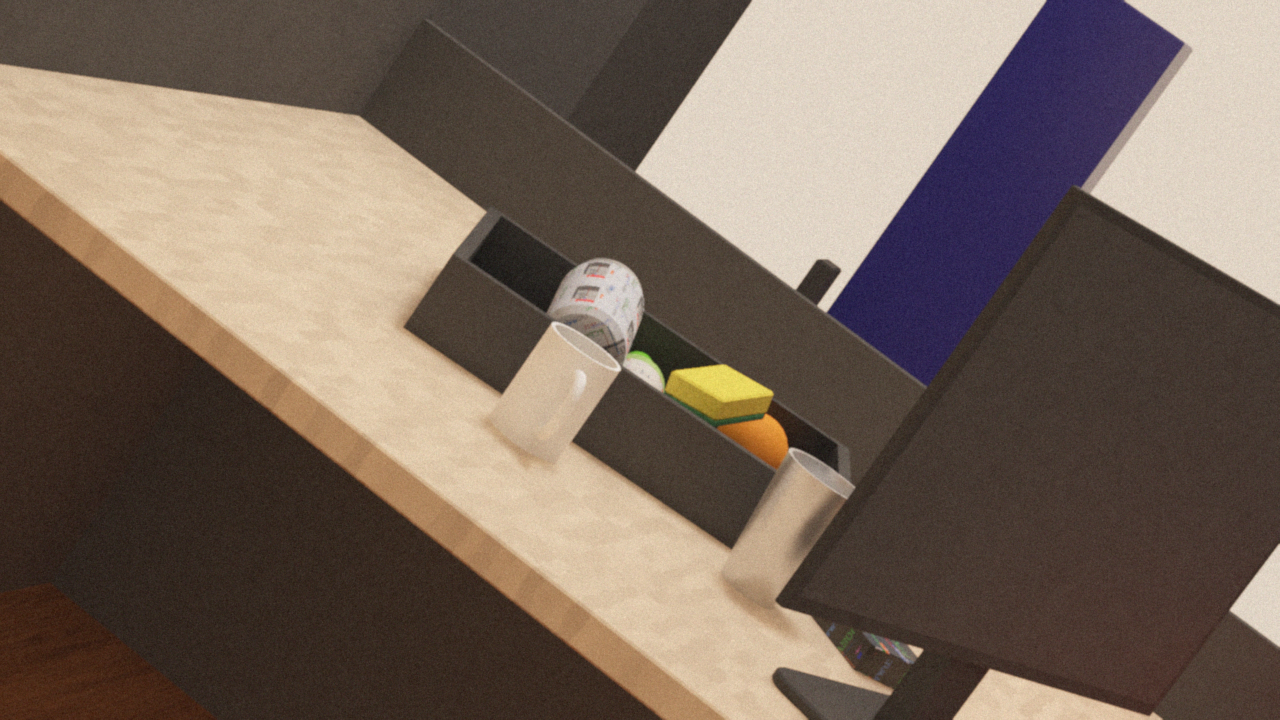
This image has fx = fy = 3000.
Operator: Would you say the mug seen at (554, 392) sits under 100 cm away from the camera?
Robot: No.
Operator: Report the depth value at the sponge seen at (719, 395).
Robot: 257 cm.
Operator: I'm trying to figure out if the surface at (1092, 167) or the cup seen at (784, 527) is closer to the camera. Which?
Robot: The cup seen at (784, 527).
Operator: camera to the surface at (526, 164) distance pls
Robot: 314 cm.
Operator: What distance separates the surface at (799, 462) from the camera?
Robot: 241 cm.
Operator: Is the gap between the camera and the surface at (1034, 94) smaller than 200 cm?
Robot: No.
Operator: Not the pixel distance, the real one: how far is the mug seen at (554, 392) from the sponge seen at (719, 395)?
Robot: 26 cm.
